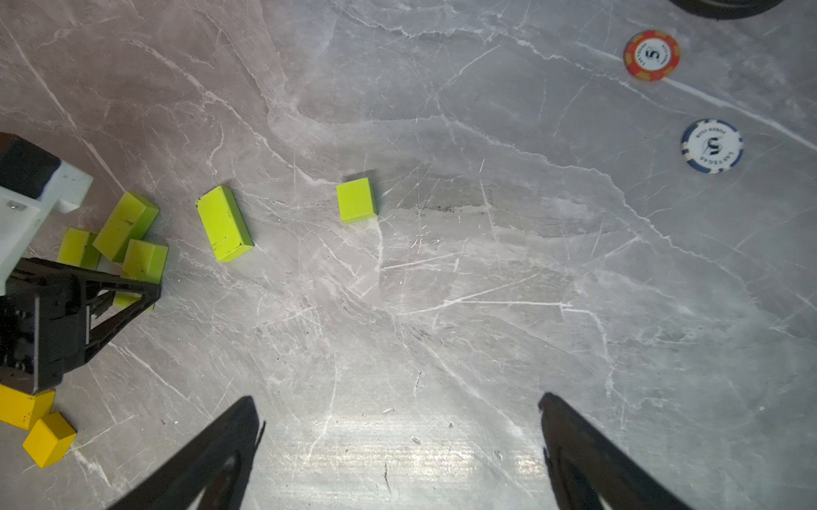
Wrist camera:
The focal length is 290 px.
Looking down the gripper's axis, the fingertips are behind the blue poker chip by 17.6 centimetres.
Looking down the gripper's axis, the fingertips are behind the green block at [134, 213] by 19.9 centimetres.
Looking down the gripper's axis, the fingertips are behind the green cube at [78, 252] by 18.8 centimetres.
Looking down the gripper's axis, the fingertips are behind the small cube at [355, 197] by 17.7 centimetres.
The sideways correction needed to align the end effector with the blue poker chip is 24.3 centimetres right.
Pointing the TCP at the blue poker chip means moving it in the image up.
For alignment with the small cube at [355, 197], the direction of travel is left.
Relative to the jaws, the side-to-side position of the green cube at [78, 252] is 32.3 centimetres left.
